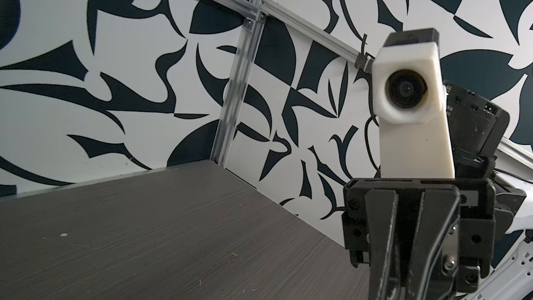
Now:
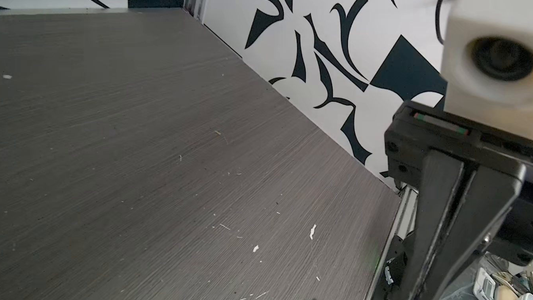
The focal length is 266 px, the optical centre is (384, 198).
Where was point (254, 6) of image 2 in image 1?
[267, 148]
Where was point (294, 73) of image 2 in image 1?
[302, 193]
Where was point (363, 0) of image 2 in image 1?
[354, 128]
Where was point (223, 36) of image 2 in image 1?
[241, 174]
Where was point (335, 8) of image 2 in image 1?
[332, 138]
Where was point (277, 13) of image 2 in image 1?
[285, 150]
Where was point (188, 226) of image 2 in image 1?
out of view
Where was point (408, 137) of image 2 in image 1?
moved
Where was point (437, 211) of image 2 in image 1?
moved
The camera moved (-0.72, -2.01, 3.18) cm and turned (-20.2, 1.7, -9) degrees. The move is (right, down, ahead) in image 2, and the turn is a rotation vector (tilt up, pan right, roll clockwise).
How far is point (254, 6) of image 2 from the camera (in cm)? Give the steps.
Same point in image 1: (267, 148)
Lens distortion: small, but non-square pixels can throw off triangulation
Depth ≈ 67.6 cm
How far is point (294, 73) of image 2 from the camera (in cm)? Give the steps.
Same point in image 1: (302, 193)
Lens distortion: small, but non-square pixels can throw off triangulation
Depth ≈ 73.7 cm
